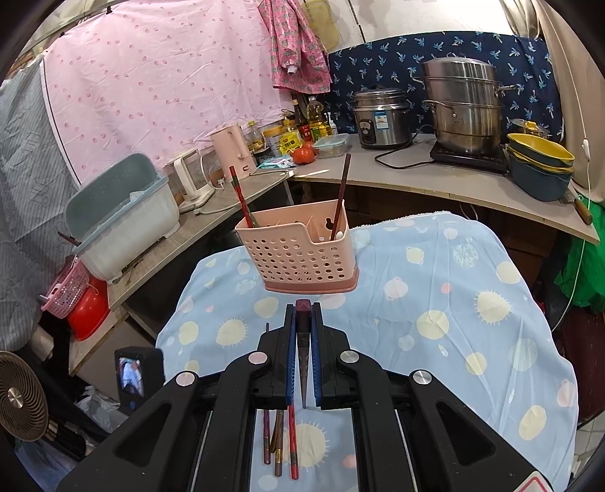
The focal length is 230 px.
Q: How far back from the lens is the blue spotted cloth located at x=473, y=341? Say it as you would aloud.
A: Twenty-five centimetres
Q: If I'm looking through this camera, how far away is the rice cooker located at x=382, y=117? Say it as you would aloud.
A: Seventy-eight centimetres
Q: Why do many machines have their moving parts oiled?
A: Oil reduces friction and wear between parts that rub together.
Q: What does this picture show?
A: A gripper reaches over a table with a light blue patterned cloth, where chopsticks lie near a pink perforated basket, with pots, bottles and kitchen appliances on the counters behind.
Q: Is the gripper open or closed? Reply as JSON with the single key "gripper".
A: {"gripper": "closed"}
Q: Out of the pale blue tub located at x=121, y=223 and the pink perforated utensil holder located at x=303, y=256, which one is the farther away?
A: The pale blue tub
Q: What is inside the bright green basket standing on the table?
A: The basket is pink; it holds chopsticks.
